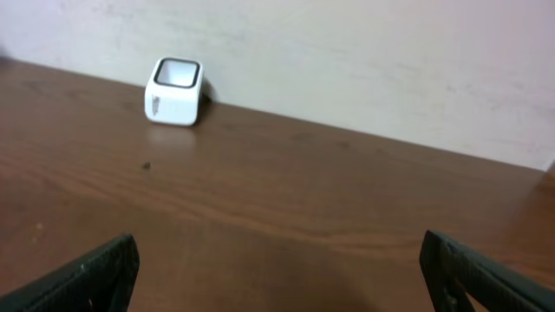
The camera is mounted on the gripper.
Depth-wise, the spot at pixel (x=449, y=95) exceeds the spot at pixel (x=93, y=143) by 13.7 cm.
Relative to the camera, the spot at pixel (x=266, y=172) sits at a depth of 41.5 cm.
From the camera's viewpoint, the farther of the spot at pixel (x=36, y=197) and the spot at pixel (x=60, y=132) is the spot at pixel (x=60, y=132).
